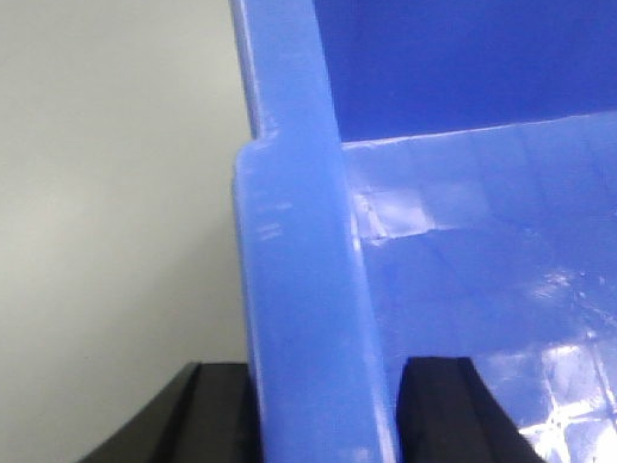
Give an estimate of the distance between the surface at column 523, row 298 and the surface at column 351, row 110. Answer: Somewhere around 12.3cm.
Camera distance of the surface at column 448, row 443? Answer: The surface at column 448, row 443 sits about 8.4cm away.
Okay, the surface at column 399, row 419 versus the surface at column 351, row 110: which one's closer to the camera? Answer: The surface at column 399, row 419 is nearer.
